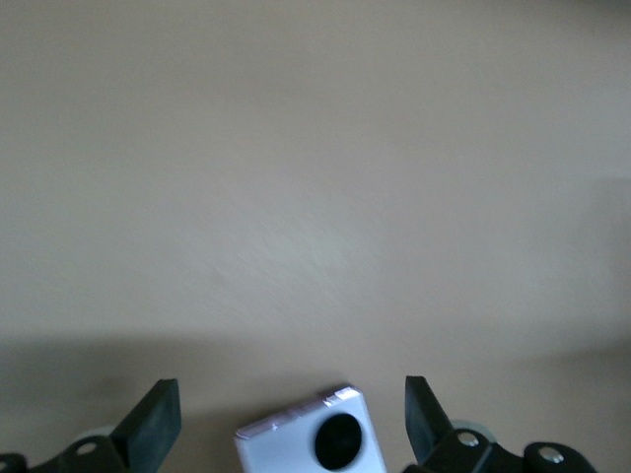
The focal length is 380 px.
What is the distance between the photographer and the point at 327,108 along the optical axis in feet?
0.87

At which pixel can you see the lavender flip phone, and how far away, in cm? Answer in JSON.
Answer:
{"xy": [306, 444], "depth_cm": 21.9}

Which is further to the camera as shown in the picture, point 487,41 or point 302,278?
point 487,41

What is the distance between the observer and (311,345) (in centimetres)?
23.8

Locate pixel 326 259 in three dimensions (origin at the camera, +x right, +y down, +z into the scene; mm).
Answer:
(5, 12, 249)

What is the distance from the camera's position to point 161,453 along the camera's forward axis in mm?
132

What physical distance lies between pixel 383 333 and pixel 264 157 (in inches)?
5.48

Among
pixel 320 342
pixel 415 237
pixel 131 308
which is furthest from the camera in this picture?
pixel 415 237

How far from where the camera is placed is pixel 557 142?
319 millimetres

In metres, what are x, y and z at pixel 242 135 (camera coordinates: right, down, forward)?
(-0.049, -0.068, 0.246)

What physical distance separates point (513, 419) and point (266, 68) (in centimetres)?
29.9

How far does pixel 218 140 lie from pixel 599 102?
1.103 ft

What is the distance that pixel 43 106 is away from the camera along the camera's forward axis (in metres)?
0.22

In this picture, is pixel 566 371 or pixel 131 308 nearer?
pixel 131 308

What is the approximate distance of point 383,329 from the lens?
25.3 cm

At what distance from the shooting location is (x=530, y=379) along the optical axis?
0.28 meters

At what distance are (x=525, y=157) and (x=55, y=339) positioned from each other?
0.35 metres

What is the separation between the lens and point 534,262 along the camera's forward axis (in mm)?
294
